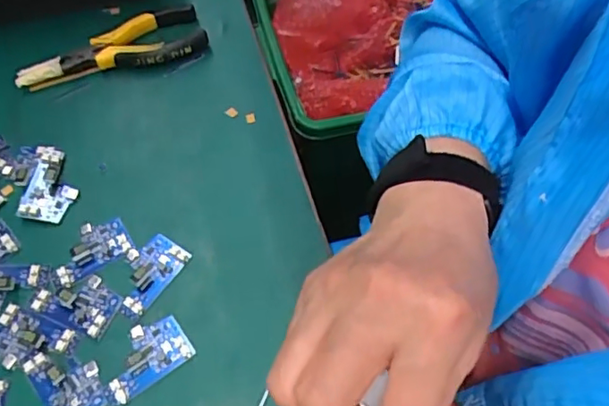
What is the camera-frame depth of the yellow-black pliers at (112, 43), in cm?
49.6
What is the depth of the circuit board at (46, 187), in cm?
43.1
